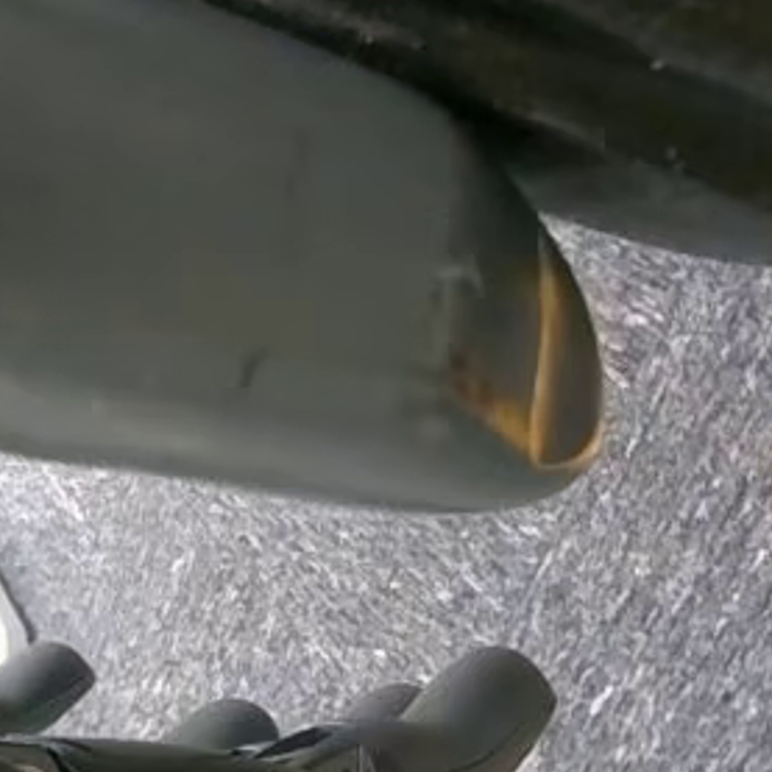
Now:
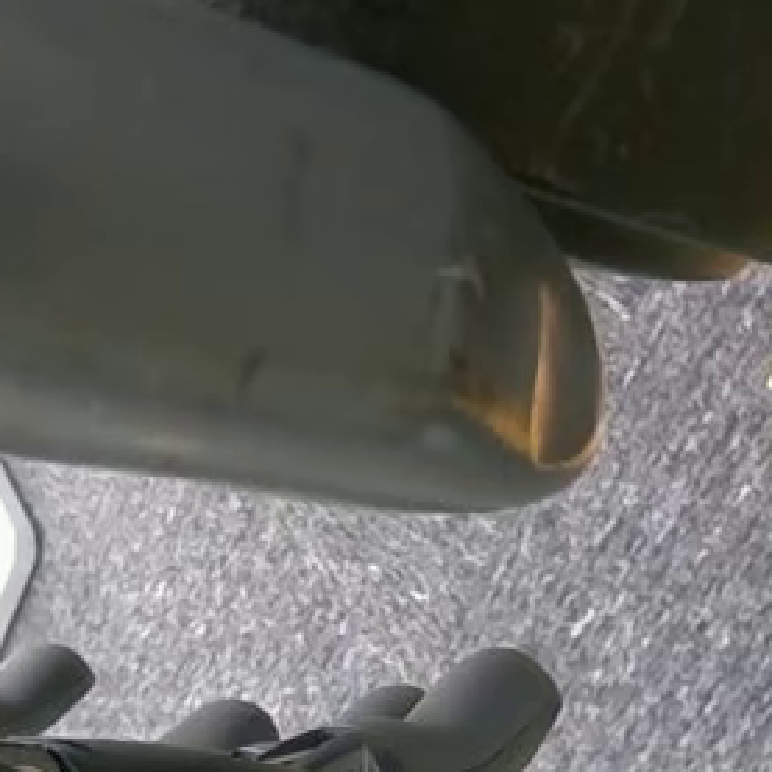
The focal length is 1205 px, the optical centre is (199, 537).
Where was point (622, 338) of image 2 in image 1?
[623, 406]
